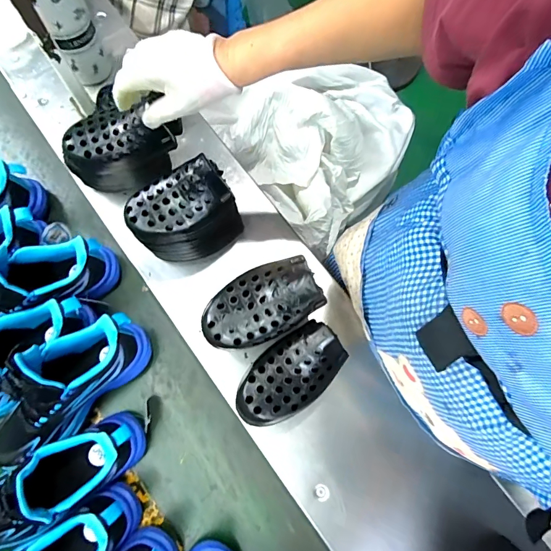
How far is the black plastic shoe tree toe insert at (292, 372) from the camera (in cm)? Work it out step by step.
Edge pixels: (239, 416), (338, 337)
True span ≈ 15.2 cm
Span in the image = √((338 − 239)² + (416 − 337)²) = 127 px
Focal length ≈ 380 px
Distance from the camera = focal length × true span ÷ span in the image = 380 × 15.2 ÷ 127 = 45.5 cm
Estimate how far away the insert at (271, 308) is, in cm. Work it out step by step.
Edge pixels: (203, 335), (313, 274)
True span ≈ 14.2 cm
Span in the image = √((313 − 203)² + (335 − 274)²) = 126 px
Distance from the camera = focal length × true span ÷ span in the image = 380 × 14.2 ÷ 126 = 42.8 cm
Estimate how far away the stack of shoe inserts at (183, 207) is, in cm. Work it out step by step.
Edge pixels: (129, 229), (222, 172)
True span ≈ 15.3 cm
Span in the image = √((222 − 129)² + (229 − 172)²) = 109 px
Distance from the camera = focal length × true span ÷ span in the image = 380 × 15.3 ÷ 109 = 53.3 cm
